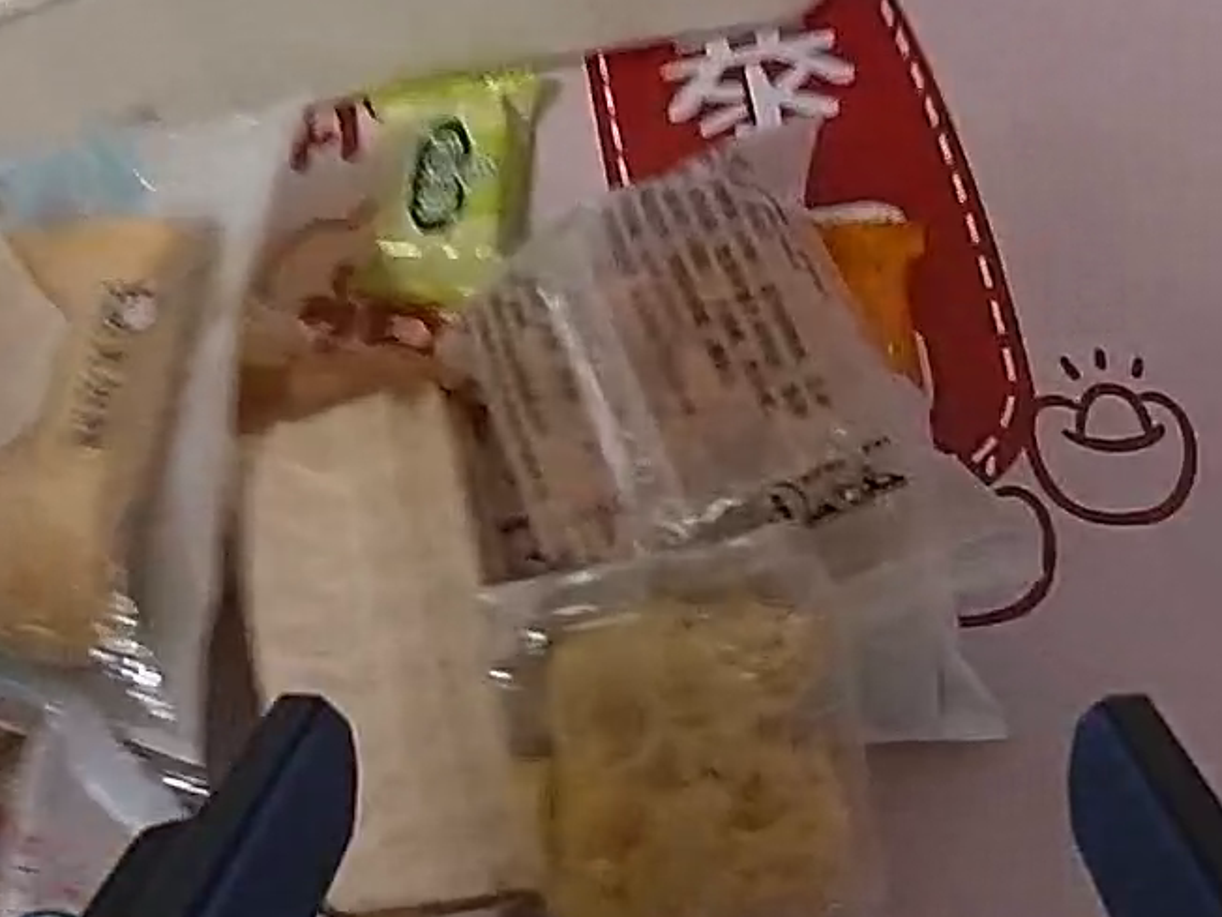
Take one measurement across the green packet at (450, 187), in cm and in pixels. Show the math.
Physical size ≈ 3.8 cm
Edges: (388, 185), (527, 191)
Size in the image = √((527 - 388)² + (191 - 185)²) = 139 px
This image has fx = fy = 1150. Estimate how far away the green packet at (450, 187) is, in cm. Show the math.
Depth = focal length × physical size / size in the image = 1150 × 3.8 / 139 = 31.4 cm
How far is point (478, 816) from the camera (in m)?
0.221
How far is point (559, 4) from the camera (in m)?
0.299
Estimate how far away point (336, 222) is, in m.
0.310
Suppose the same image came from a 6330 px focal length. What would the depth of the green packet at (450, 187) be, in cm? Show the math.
Depth = focal length × physical size / size in the image = 6330 × 3.8 / 139 = 173.1 cm
